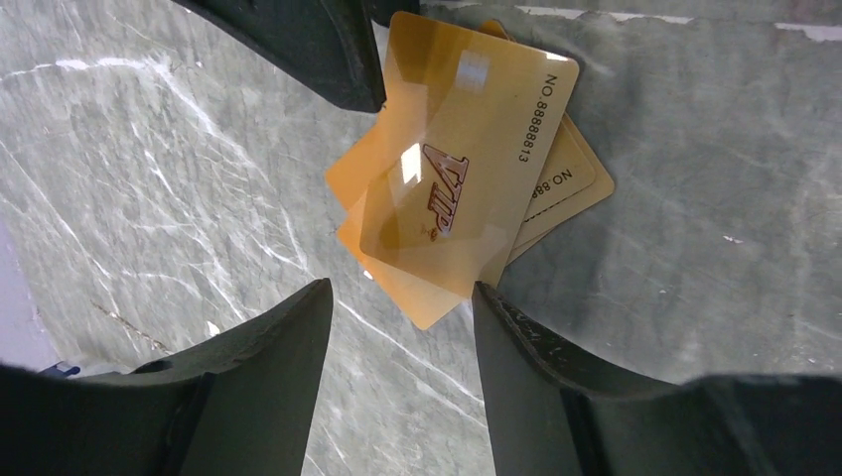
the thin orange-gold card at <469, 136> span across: 52 mm
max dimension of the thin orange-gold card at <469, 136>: 84 mm
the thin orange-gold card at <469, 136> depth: 130 mm
